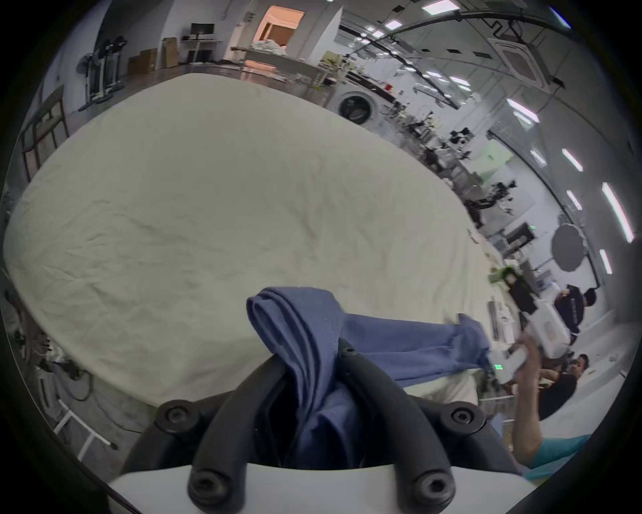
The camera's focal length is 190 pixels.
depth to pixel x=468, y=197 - 410 centimetres
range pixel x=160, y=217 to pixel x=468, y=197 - 606 centimetres
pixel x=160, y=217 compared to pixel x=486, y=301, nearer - Pixel x=160, y=217
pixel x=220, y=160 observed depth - 30 centimetres
